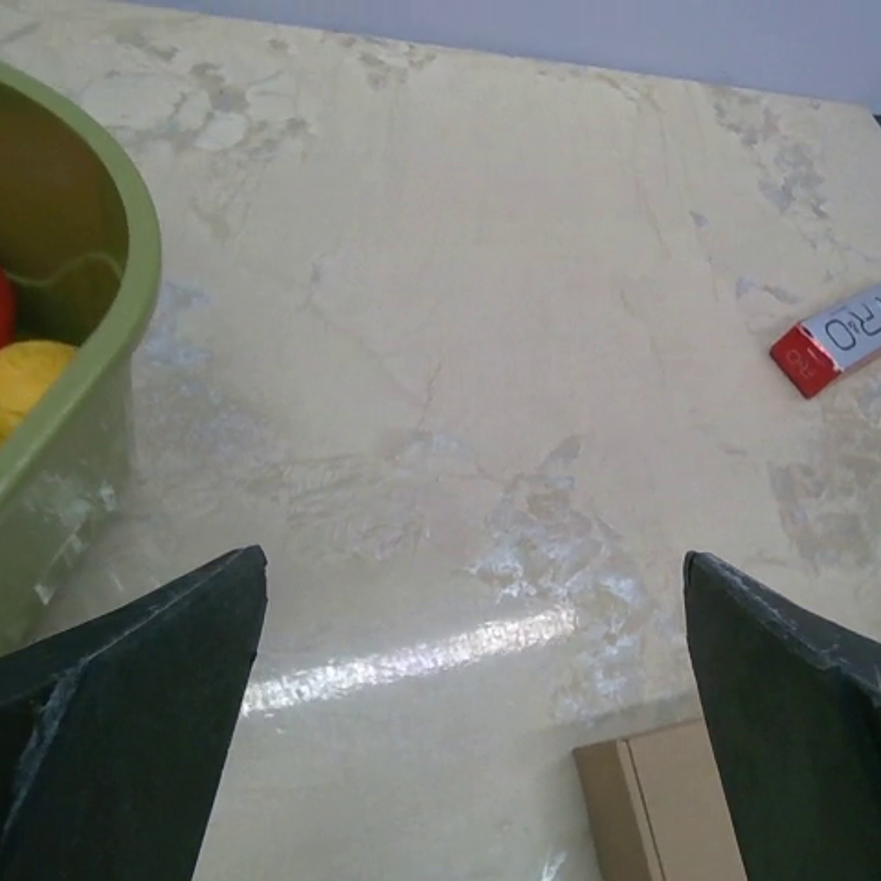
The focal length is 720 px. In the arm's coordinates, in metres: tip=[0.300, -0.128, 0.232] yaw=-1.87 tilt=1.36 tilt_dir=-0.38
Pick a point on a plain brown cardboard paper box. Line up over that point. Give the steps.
Plain brown cardboard paper box: pixel (659, 821)
Spot straight below the gripper: (328, 719)
Error right in the image ~ 0.142 m
Error up in the image ~ -0.043 m
Image right, in the arm's axes = (cos(yaw), sin(yaw)) = (cos(-1.87), sin(-1.87)) = (-0.295, -0.956)
Image up, in the arm's axes = (-sin(yaw), cos(yaw)) = (0.956, -0.295)
Move = error right * image right + error up * image up = 0.142 * (-0.295, -0.956) + (-0.043) * (0.956, -0.295) = (-0.083, -0.123) m
Goal = tip + move = (0.300, -0.128) + (-0.083, -0.123) = (0.217, -0.251) m
Length of the move = sqrt((-0.083)**2 + (-0.123)**2) = 0.148 m
Lined up before the move (within 0.02 m)? 0.148 >= 0.02, so no
